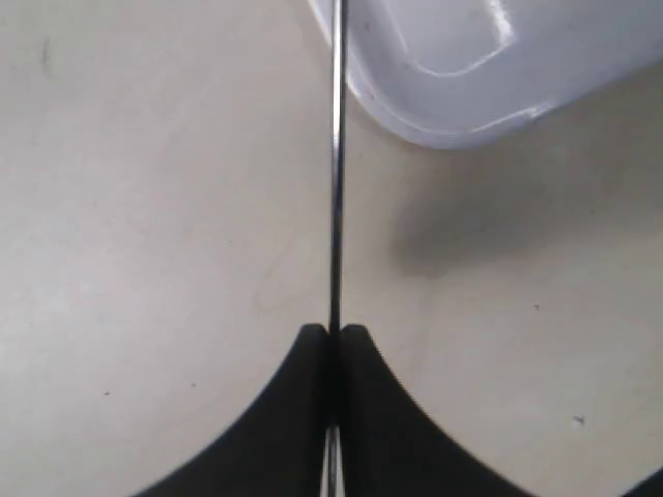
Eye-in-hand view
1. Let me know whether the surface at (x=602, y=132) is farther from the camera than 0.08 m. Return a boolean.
True
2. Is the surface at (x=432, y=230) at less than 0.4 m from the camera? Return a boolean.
True
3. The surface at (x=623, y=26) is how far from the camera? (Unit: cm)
About 14 cm.
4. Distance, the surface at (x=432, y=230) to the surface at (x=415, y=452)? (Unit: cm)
Looks like 9 cm.
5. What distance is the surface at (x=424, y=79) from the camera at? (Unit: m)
Around 0.14 m.
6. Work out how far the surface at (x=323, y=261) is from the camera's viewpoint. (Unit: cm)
16 cm or so.
